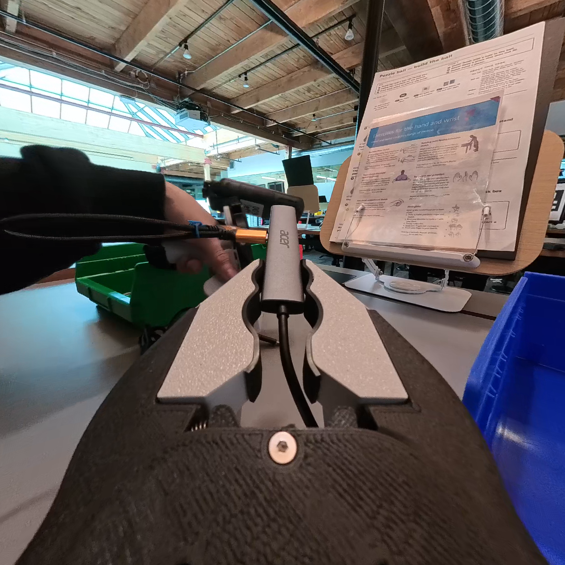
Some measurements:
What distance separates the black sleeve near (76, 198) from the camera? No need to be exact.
roughly 21 cm
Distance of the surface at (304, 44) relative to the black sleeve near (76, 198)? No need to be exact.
roughly 428 cm
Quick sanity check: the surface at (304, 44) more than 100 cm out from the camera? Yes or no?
yes
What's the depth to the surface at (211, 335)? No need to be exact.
roughly 8 cm
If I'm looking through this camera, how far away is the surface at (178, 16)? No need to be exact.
roughly 327 cm
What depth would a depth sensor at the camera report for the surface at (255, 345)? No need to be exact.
roughly 8 cm
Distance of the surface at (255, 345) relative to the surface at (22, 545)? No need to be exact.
roughly 18 cm
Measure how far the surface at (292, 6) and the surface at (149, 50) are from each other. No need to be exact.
roughly 253 cm
